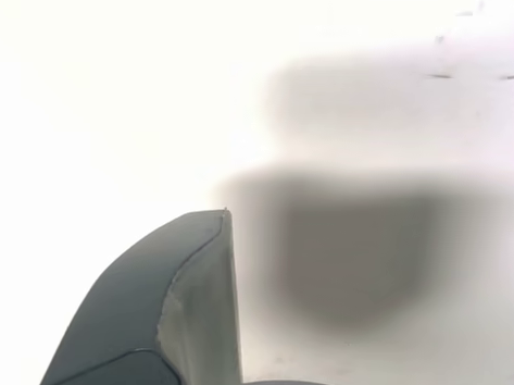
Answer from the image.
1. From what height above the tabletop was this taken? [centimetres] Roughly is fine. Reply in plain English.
It's 21 centimeters up.
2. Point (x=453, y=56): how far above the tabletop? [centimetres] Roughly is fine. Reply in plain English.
It's 0 centimeters up.
